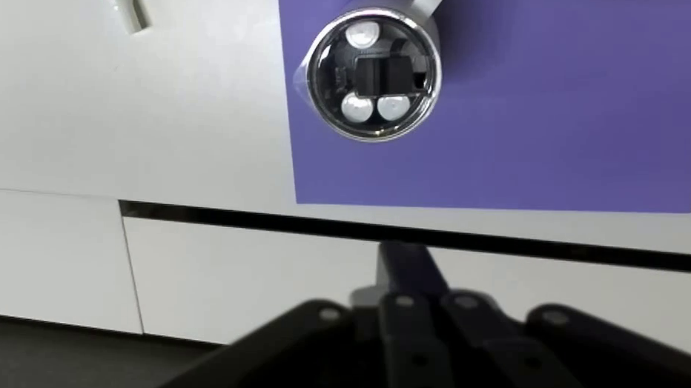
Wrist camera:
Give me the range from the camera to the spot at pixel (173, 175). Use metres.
0.515m.
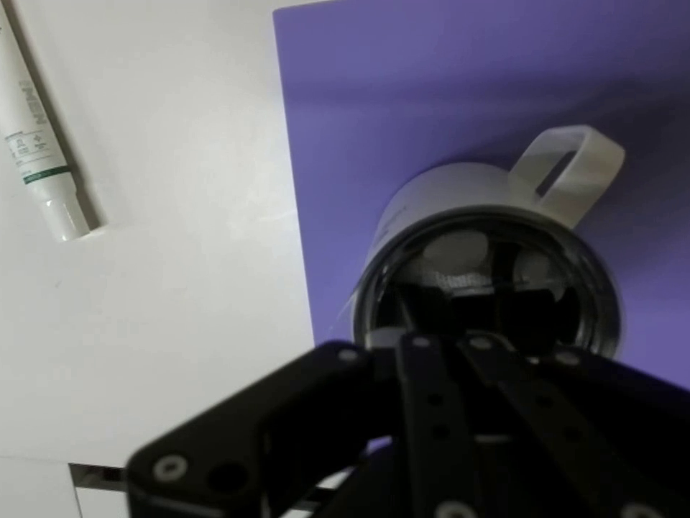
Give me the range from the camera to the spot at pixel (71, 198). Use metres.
0.279m.
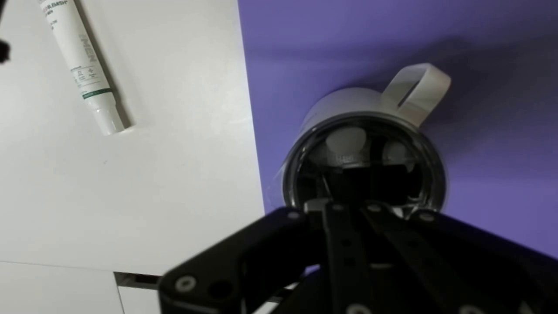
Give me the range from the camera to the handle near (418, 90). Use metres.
0.165m.
